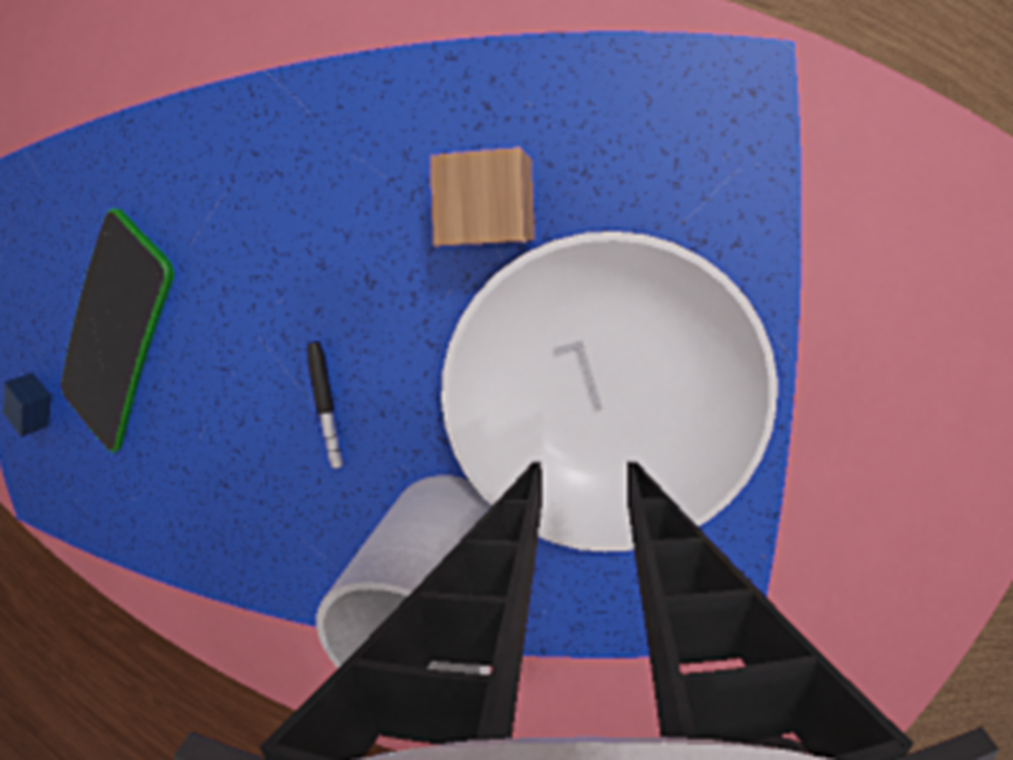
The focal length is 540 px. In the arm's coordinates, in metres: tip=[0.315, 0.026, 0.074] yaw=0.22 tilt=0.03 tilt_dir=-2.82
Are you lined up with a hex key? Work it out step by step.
Hex key: at (587, 369)
Going straight down, the gripper lands at: (590, 396)
Error right in the image ≈ -0.001 m
Error up in the image ≈ 0.013 m
Image right, in the arm's axes = (cos(yaw), sin(yaw)) = (cos(0.22), sin(0.22)) = (0.976, 0.218)
Image up, in the arm's axes = (-sin(yaw), cos(yaw)) = (-0.218, 0.976)
Move = error right * image right + error up * image up = -0.001 * (0.976, 0.218) + 0.013 * (-0.218, 0.976) = (-0.004, 0.012) m
Goal = tip + move = (0.315, 0.026) + (-0.004, 0.012) = (0.311, 0.038) m
Distance to move = sqrt((-0.004)^2 + 0.012^2) = 0.013 m
Lined up (within 0.02 m)? 0.013 < 0.02, so yes
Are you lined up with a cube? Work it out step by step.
Cube: at (481, 198)
Going straight down, the gripper lands at: (590, 396)
Error right in the image ≈ -0.039 m
Error up in the image ≈ 0.085 m
Image right, in the arm's axes = (cos(yaw), sin(yaw)) = (cos(0.22), sin(0.22)) = (0.976, 0.218)
Image up, in the arm's axes = (-sin(yaw), cos(yaw)) = (-0.218, 0.976)
Move = error right * image right + error up * image up = -0.039 * (0.976, 0.218) + 0.085 * (-0.218, 0.976) = (-0.057, 0.074) m
Goal = tip + move = (0.315, 0.026) + (-0.057, 0.074) = (0.258, 0.100) m
Distance to move = sqrt((-0.057)^2 + 0.074^2) = 0.093 m
Lined up (within 0.02 m)? 0.093 >= 0.02, so no
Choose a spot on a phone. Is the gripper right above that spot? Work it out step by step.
Phone: at (114, 326)
Going straight down, the gripper lands at: (590, 396)
Error right in the image ≈ -0.286 m
Error up in the image ≈ 0.029 m
Image right, in the arm's axes = (cos(yaw), sin(yaw)) = (cos(0.22), sin(0.22)) = (0.976, 0.218)
Image up, in the arm's axes = (-sin(yaw), cos(yaw)) = (-0.218, 0.976)
Move = error right * image right + error up * image up = -0.286 * (0.976, 0.218) + 0.029 * (-0.218, 0.976) = (-0.285, -0.034) m
Goal = tip + move = (0.315, 0.026) + (-0.285, -0.034) = (0.030, -0.008) m
Distance to move = sqrt((-0.285)^2 + (-0.034)^2) = 0.287 m
Lined up (within 0.02 m)? 0.287 >= 0.02, so no
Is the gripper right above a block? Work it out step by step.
Block: at (26, 405)
Going straight down, the gripper lands at: (590, 396)
Error right in the image ≈ -0.399 m
Error up in the image ≈ -0.026 m
Image right, in the arm's axes = (cos(yaw), sin(yaw)) = (cos(0.22), sin(0.22)) = (0.976, 0.218)
Image up, in the arm's axes = (-sin(yaw), cos(yaw)) = (-0.218, 0.976)
Move = error right * image right + error up * image up = -0.399 * (0.976, 0.218) + (-0.026) * (-0.218, 0.976) = (-0.384, -0.112) m
Goal = tip + move = (0.315, 0.026) + (-0.384, -0.112) = (-0.069, -0.086) m
Distance to move = sqrt((-0.384)^2 + (-0.112)^2) = 0.400 m
Lined up (within 0.02 m)? 0.400 >= 0.02, so no
